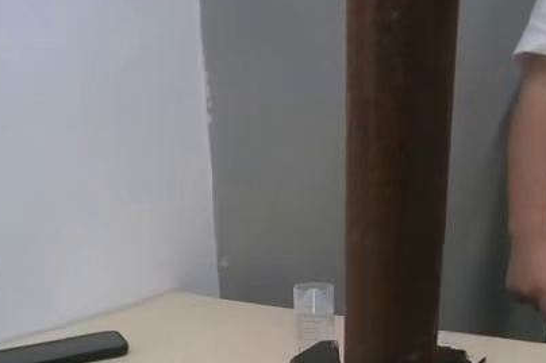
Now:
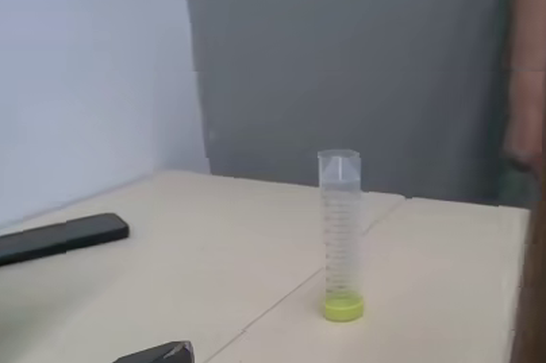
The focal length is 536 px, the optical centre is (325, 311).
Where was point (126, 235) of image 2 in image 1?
[124, 352]
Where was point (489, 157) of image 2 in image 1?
[490, 289]
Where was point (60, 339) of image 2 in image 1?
out of view
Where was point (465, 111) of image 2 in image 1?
[465, 246]
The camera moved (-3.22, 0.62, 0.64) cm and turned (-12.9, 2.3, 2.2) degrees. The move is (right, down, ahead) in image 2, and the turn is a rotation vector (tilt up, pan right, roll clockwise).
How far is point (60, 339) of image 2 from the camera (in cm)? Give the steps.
In image 1: out of view, so can't triangulate
Estimated depth ≈ 37.2 cm
